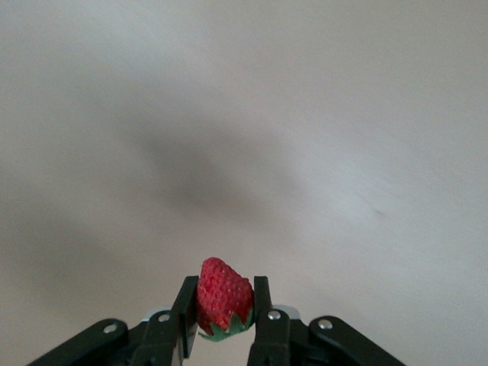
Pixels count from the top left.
[INFO] the strawberry breadth: 26 mm
[INFO] the strawberry range from camera: 134 mm
